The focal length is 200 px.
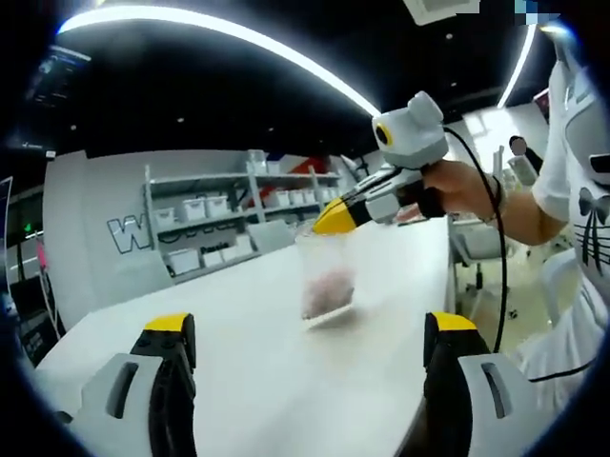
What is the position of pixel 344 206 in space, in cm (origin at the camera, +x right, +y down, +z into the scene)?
(3.4, -2.6, 20.1)

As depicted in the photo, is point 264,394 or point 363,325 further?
point 363,325

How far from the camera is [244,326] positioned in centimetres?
25.8

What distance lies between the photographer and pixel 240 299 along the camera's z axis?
0.397 m

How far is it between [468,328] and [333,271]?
0.158 meters

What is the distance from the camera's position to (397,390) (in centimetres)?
9.1

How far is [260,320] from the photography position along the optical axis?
271 mm

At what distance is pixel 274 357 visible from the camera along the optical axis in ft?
0.552

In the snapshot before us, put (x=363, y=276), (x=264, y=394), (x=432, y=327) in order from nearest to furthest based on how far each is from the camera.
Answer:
(x=432, y=327) < (x=264, y=394) < (x=363, y=276)

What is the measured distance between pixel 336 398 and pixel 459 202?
0.225 meters

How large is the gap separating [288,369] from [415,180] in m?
0.210

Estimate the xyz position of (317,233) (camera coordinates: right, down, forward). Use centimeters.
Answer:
(0.7, 0.2, 21.1)

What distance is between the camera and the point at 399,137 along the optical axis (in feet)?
0.537

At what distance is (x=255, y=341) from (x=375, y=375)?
0.148 m

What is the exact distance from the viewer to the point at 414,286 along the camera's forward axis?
242 millimetres

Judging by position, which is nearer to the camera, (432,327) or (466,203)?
(432,327)

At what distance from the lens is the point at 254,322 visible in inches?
10.46

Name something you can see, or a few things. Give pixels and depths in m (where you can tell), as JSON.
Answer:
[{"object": "white shirt", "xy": [581, 219]}, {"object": "clear resealable bag", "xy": [327, 276]}, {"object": "white table", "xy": [238, 333], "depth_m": 0.233}]
